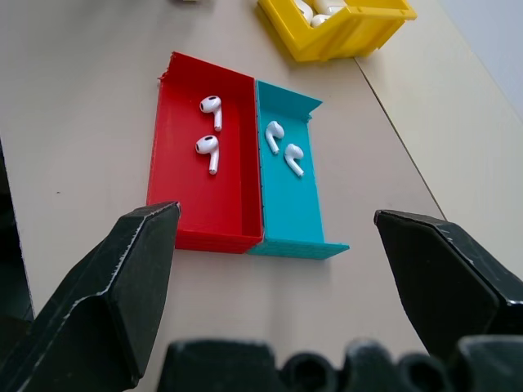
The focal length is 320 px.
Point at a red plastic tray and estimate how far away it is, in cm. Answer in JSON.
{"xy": [221, 220], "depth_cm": 24.1}
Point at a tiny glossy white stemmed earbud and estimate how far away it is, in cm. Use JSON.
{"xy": [274, 130], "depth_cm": 29.2}
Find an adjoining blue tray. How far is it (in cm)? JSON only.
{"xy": [292, 228], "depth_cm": 26.5}
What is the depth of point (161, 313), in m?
0.083
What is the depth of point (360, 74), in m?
0.418
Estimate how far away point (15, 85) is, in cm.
22.3
